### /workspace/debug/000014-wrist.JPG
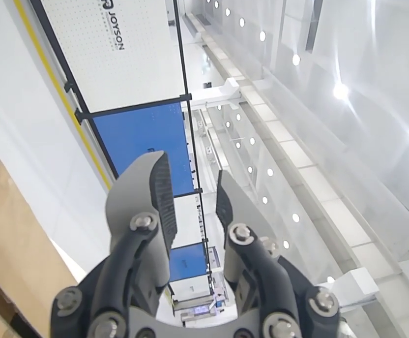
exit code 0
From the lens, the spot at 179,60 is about 2.15 metres away.
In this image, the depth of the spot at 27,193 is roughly 1.35 metres.
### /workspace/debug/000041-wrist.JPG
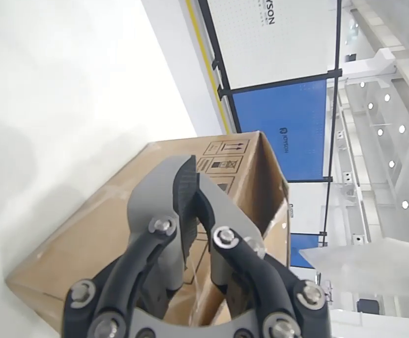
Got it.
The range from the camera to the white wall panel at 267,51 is 2.14 metres.
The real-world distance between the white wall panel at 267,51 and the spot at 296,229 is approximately 2.92 metres.
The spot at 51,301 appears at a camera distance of 0.15 metres.
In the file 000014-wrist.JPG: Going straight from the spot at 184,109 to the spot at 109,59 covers 0.94 metres.
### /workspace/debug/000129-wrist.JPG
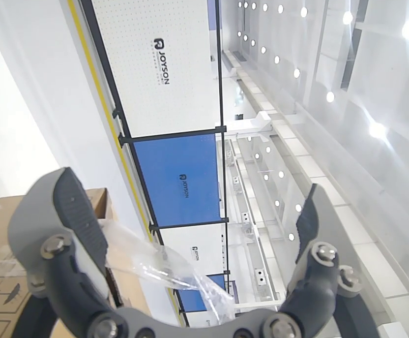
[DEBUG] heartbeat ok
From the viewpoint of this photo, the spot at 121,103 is 2.31 metres away.
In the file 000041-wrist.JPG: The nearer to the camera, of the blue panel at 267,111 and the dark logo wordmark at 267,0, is the dark logo wordmark.
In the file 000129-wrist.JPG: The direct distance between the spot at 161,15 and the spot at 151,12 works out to 0.08 metres.
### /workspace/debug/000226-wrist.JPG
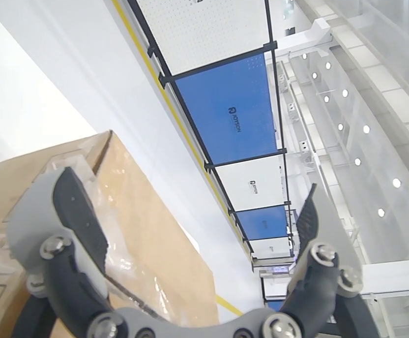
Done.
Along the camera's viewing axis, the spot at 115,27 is 1.71 metres out.
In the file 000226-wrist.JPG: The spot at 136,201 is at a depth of 0.21 metres.
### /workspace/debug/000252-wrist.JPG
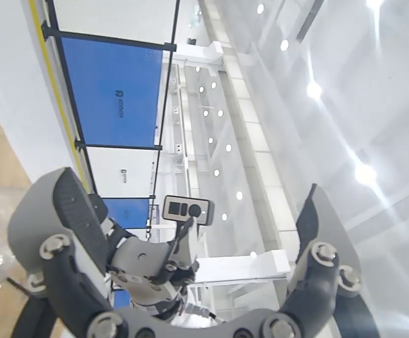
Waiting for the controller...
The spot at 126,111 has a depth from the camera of 2.75 metres.
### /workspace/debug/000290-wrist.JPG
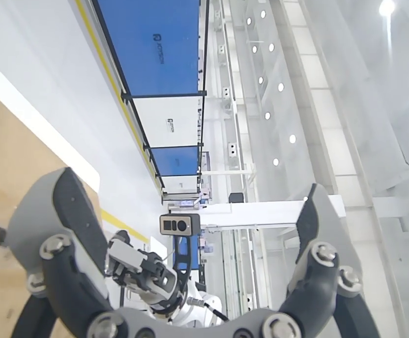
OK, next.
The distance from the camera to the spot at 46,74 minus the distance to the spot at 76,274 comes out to 1.43 metres.
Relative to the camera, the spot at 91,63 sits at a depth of 2.18 metres.
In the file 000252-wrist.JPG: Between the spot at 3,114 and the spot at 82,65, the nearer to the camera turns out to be the spot at 3,114.
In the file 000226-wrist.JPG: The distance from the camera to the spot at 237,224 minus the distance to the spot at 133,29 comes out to 2.75 metres.
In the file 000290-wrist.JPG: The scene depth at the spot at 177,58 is 2.67 metres.
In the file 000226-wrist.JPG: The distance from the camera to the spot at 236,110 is 2.70 metres.
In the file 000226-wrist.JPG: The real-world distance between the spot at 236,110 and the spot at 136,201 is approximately 2.62 metres.
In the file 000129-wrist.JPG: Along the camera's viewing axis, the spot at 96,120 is 1.99 metres out.
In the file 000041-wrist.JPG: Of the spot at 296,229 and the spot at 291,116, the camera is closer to the spot at 291,116.
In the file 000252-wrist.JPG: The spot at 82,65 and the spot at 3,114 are 1.07 metres apart.
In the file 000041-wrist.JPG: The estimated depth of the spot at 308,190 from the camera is 3.27 metres.
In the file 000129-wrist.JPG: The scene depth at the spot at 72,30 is 1.70 metres.
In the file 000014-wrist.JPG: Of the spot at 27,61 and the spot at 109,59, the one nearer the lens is the spot at 27,61.
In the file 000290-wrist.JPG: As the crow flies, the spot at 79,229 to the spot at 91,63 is 2.56 metres.
